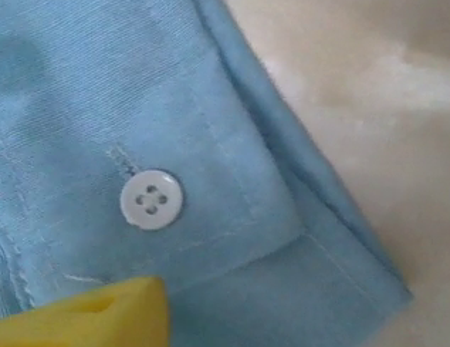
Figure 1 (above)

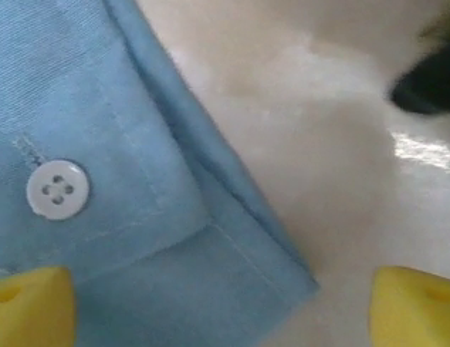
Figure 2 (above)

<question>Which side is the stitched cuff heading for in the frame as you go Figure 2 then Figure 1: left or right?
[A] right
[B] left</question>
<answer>[A] right</answer>
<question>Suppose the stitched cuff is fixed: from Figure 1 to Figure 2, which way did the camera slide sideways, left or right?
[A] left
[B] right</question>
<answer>[B] right</answer>
